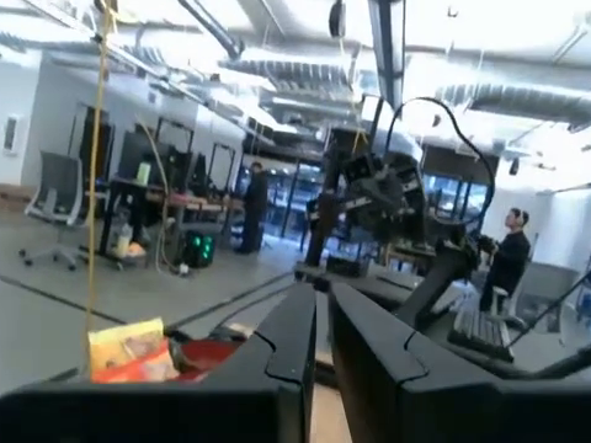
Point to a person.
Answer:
(511, 257)

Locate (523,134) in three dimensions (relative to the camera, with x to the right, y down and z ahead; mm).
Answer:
(2591, -986, 4617)

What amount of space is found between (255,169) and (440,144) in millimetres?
2422

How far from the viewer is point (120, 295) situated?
3433mm

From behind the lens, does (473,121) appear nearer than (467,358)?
No

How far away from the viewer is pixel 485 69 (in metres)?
4.07

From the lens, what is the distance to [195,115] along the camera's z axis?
554.9 cm

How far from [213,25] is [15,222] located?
357.4cm

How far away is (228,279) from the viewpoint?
4.80 m

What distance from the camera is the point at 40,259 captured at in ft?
12.74

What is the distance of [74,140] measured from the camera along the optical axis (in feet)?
17.68

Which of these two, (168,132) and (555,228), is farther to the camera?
(168,132)

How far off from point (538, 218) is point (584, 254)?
56.8cm

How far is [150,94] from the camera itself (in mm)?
5387

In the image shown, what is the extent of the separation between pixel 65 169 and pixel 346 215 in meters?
3.81

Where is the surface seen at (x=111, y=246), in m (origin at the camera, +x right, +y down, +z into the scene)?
(-2.056, 0.282, 4.357)

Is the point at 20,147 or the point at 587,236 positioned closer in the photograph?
the point at 587,236

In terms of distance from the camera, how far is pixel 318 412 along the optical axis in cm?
68.3
